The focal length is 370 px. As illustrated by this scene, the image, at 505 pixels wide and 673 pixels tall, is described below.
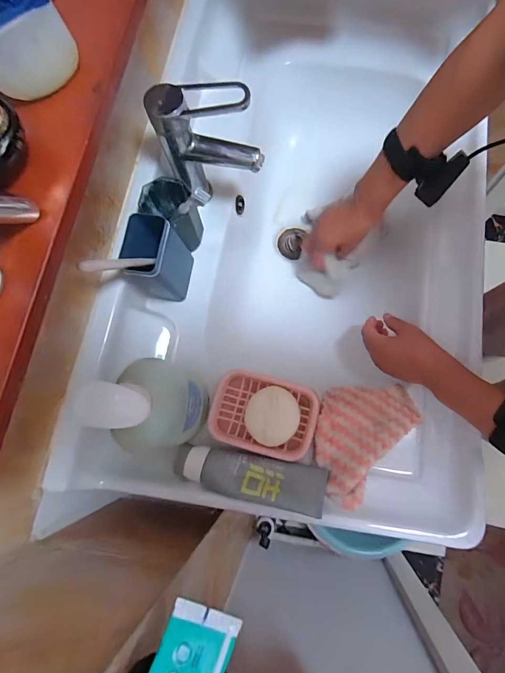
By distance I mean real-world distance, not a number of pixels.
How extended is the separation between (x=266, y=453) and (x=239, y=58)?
60.2 cm

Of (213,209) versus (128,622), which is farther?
(213,209)

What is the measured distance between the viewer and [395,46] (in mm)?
543

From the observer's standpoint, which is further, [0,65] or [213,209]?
[213,209]

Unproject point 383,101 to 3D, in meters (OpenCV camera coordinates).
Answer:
(0.230, -0.407, 0.580)

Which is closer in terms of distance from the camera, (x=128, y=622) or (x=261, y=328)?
(x=128, y=622)

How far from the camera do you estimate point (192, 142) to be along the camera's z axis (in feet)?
1.43

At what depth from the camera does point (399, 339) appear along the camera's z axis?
17.20 inches

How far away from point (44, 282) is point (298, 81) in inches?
22.07

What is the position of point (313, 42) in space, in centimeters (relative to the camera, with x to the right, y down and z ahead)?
(10.8, -50.1, 57.9)

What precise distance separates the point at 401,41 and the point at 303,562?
1064 mm

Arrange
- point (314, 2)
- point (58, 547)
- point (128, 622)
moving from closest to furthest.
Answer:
point (128, 622)
point (58, 547)
point (314, 2)

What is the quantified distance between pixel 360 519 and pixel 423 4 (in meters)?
0.75

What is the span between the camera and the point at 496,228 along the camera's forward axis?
1.21m

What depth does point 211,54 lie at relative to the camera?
56.1 centimetres

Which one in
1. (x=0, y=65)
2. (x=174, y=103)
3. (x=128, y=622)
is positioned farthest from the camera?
(x=174, y=103)

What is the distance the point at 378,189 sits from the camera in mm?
433

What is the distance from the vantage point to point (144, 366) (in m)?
0.37

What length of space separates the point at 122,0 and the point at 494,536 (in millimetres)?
1490

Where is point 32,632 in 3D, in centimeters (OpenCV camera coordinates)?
(-14.6, 20.1, 30.0)

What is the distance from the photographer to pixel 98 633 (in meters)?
0.30

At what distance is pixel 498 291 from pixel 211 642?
735 millimetres

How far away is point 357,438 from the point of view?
43.8cm
